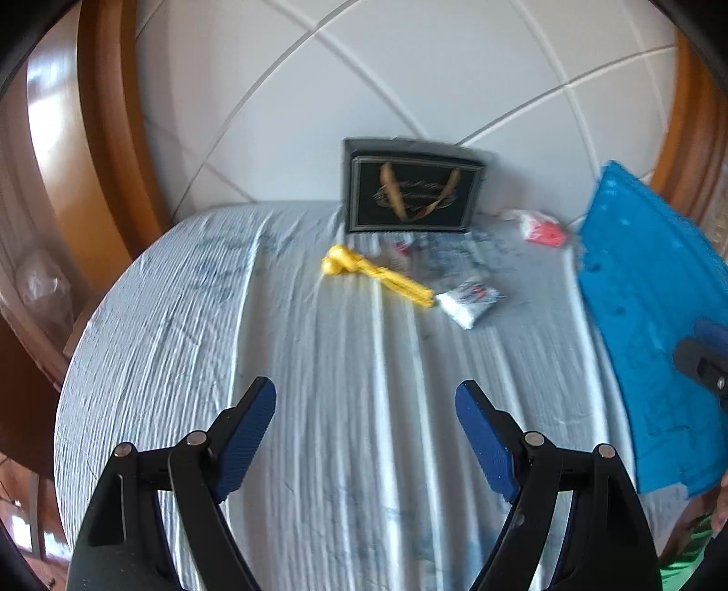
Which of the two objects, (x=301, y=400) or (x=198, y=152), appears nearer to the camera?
(x=301, y=400)

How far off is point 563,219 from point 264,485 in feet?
3.073

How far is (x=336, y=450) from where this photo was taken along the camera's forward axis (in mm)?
278

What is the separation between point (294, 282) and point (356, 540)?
37.8 cm

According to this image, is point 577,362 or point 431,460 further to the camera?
point 577,362

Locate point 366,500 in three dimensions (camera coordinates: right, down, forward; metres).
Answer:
(0.003, 0.202, 0.241)

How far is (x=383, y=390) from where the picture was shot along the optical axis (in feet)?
1.084

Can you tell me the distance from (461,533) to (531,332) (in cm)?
32.7

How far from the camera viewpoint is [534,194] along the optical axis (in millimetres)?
610

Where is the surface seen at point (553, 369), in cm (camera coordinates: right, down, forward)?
(29.4, 9.8, 35.4)

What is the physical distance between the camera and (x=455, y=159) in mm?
455

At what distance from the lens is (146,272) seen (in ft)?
1.474

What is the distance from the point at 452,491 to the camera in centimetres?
24.8

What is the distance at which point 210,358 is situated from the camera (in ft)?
1.119

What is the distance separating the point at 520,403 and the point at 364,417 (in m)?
0.212

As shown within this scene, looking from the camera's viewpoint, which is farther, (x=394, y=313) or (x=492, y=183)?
(x=492, y=183)

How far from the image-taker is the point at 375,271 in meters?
0.438
